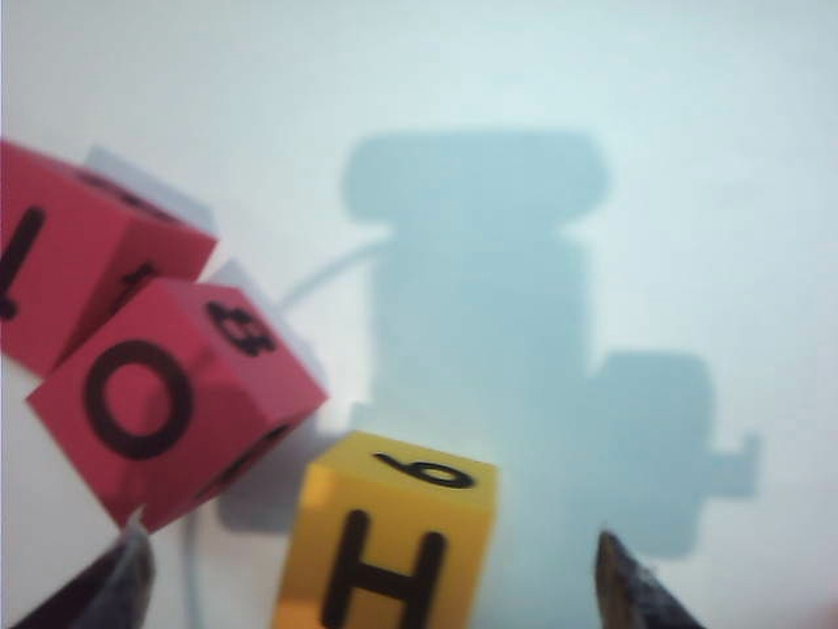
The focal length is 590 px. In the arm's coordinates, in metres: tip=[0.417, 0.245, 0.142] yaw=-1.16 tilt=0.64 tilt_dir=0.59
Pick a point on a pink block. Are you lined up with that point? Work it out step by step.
Pink block: at (85, 241)
Going straight down, the gripper lands at: (424, 472)
Error right in the picture: about -0.089 m
Error up in the picture: about 0.058 m
Picture right, in the arm's axes = (cos(yaw), sin(yaw)) = (cos(-1.16), sin(-1.16)) = (0.399, -0.917)
Picture up, in the arm's axes = (-sin(yaw), cos(yaw)) = (0.917, 0.399)
Move = error right * picture right + error up * picture up = -0.089 * (0.399, -0.917) + 0.058 * (0.917, 0.399) = (0.018, 0.105) m
Target = tip + move = (0.417, 0.245) + (0.018, 0.105) = (0.435, 0.350) m
Length of the move = sqrt(0.018^2 + 0.105^2) = 0.107 m
Lined up (within 0.02 m)? 0.107 >= 0.02, so no
